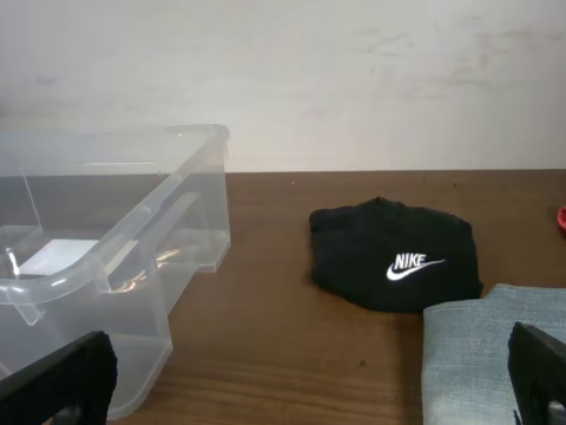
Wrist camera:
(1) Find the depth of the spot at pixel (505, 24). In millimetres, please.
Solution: The spot at pixel (505, 24) sits about 462 millimetres away.
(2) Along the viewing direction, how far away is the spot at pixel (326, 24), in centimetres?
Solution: Its depth is about 50.5 centimetres.
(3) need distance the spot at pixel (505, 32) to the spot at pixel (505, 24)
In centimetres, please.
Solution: Best guess: 1.0 centimetres.
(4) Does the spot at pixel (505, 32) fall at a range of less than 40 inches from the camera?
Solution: Yes
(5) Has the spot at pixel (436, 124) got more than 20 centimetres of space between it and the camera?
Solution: Yes
